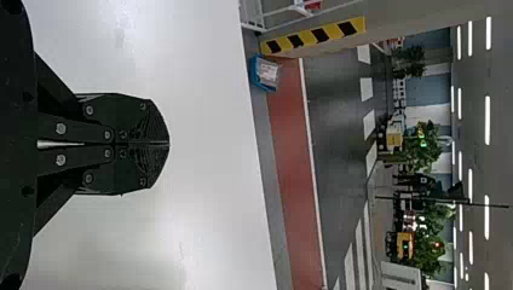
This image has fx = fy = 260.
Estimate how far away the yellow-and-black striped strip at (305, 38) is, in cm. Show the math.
Actual size: about 77.4 cm
Endpoints: (262, 49), (364, 24)
Size in pixels = sqrt((364 - 262)^2 + (49 - 24)^2) = 105 px
Depth = focal length * actual size / size in pixels = 260 * 77.4 / 105 = 191.7 cm
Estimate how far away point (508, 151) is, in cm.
530.0
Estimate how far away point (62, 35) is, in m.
0.227
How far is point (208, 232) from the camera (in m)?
0.380
